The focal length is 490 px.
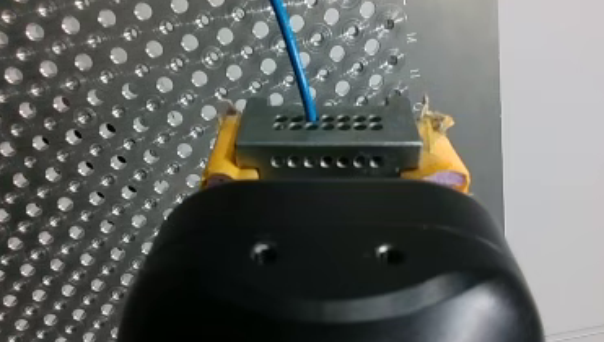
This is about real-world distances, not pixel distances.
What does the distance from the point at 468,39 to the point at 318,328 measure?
0.25 meters

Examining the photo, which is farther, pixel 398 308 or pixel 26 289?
pixel 26 289

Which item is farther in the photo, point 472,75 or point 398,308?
point 472,75

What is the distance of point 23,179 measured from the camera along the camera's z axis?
11.80 inches

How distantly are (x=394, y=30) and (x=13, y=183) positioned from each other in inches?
9.62

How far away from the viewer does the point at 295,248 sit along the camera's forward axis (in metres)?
0.07

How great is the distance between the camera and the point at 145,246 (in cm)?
32.0

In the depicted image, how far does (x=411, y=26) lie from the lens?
0.901ft

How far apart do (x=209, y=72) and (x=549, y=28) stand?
19.8 centimetres

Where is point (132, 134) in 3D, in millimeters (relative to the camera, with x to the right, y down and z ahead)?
(-100, -22, 292)

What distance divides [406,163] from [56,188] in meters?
0.25

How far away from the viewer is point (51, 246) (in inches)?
12.48

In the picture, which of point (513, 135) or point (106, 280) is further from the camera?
point (106, 280)

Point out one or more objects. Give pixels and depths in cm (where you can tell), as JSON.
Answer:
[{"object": "blue cable", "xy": [288, 43]}, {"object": "grey connector", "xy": [329, 124], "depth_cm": 13.3}]

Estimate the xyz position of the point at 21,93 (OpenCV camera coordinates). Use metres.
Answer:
(-0.159, -0.044, 0.281)

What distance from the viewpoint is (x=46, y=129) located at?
28.9 cm

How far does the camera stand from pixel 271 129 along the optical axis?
13.2 cm

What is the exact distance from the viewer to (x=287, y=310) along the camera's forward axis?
0.212 ft
